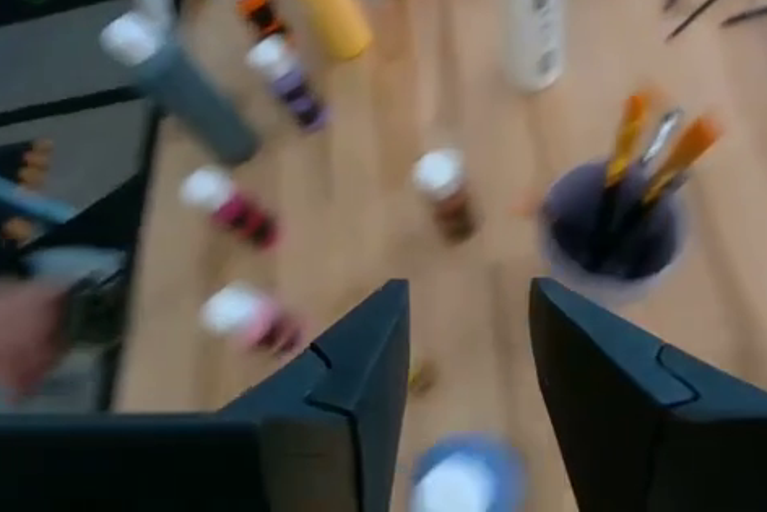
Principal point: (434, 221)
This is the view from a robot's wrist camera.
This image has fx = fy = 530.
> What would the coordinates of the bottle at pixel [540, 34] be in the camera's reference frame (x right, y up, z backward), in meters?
(0.087, 0.140, -0.410)
